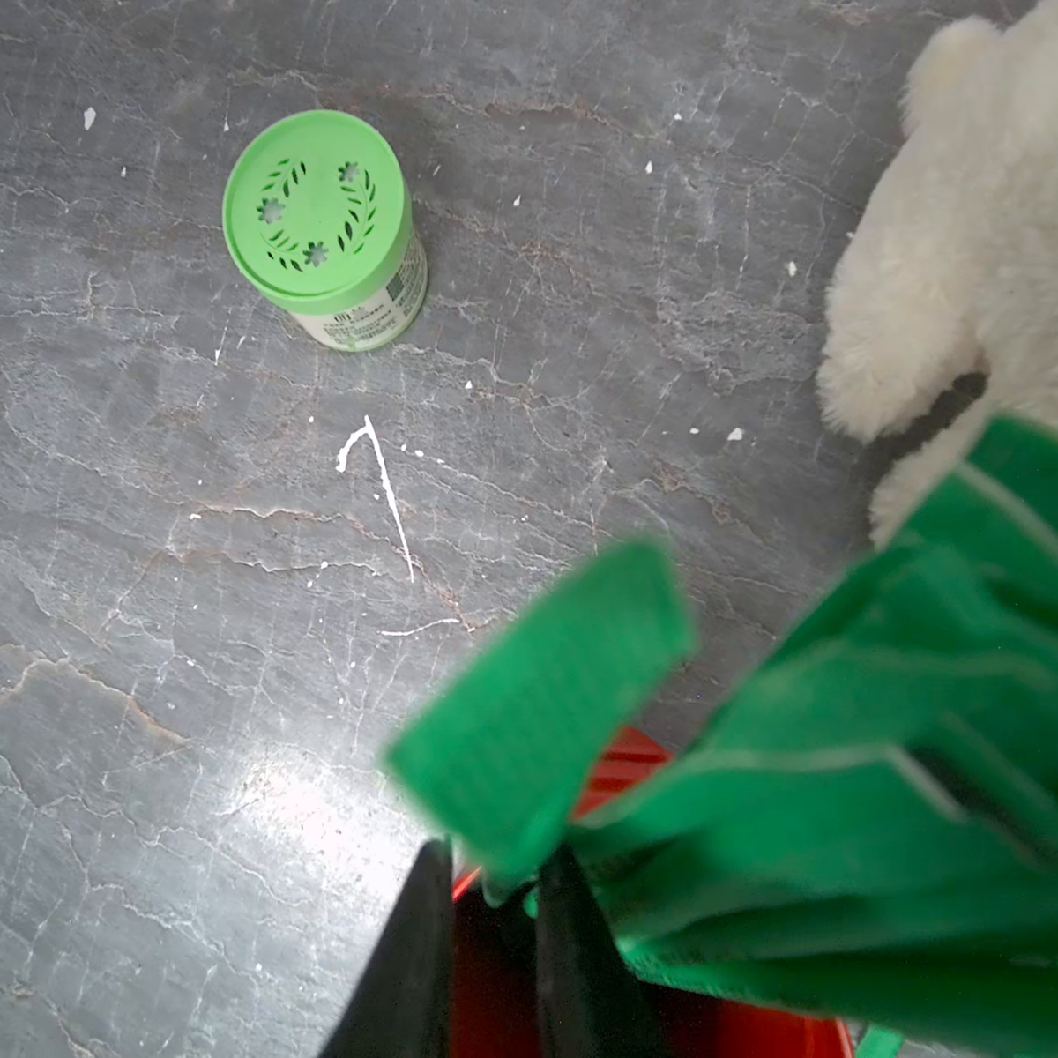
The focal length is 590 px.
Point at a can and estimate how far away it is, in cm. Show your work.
Position in the image: (317, 218)
Opposite edges: (232, 256), (412, 211)
Size in the image = √((412 - 232)² + (256 - 211)²) = 186 px
Real size ≈ 6.7 cm
Depth = focal length × real size / size in the image = 590 × 6.7 / 186 = 21.3 cm
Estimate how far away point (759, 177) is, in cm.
24.7
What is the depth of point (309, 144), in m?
0.214
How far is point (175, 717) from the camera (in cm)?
25.2
